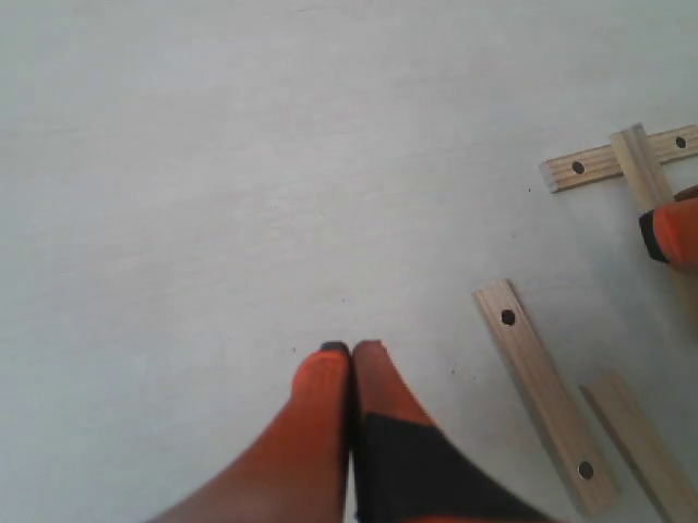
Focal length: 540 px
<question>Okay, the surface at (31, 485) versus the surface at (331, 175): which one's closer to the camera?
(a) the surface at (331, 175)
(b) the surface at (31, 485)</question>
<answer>(b) the surface at (31, 485)</answer>
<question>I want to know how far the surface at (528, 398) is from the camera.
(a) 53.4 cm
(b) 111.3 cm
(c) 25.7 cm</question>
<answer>(c) 25.7 cm</answer>
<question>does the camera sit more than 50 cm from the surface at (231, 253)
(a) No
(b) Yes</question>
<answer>(a) No</answer>
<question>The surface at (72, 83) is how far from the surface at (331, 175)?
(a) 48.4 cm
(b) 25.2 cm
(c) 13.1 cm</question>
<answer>(c) 13.1 cm</answer>
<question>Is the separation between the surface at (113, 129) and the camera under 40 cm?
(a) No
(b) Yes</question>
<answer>(b) Yes</answer>
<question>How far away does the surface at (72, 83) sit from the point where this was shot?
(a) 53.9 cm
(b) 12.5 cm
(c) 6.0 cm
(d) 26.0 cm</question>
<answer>(d) 26.0 cm</answer>
